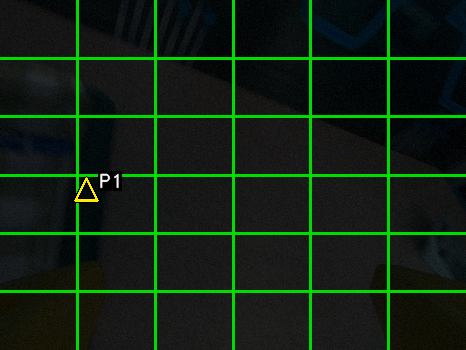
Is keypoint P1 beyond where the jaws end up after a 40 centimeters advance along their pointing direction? No
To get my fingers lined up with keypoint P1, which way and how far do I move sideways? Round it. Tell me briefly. About 14 centimeters to the left, I think.
